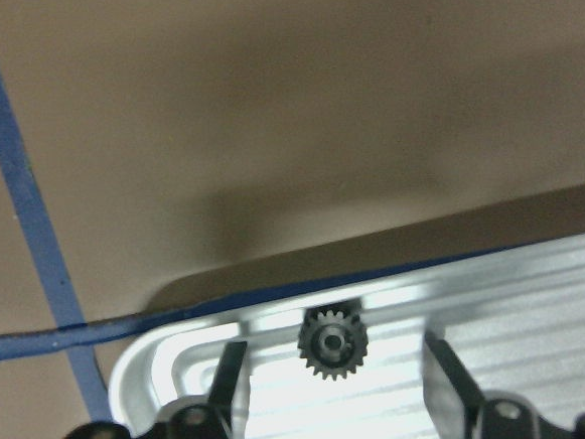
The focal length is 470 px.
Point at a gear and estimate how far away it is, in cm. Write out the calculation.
Pixel: (332, 338)
Endpoints: (298, 344), (367, 344)
Apparent span = 367 - 298 = 69 px
Real span ~ 2.1 cm
Distance from the camera = focal length * real span / apparent span = 470 * 2.1 / 69 = 14.3 cm
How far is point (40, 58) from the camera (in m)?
0.141
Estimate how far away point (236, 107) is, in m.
0.143
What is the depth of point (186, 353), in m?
0.155
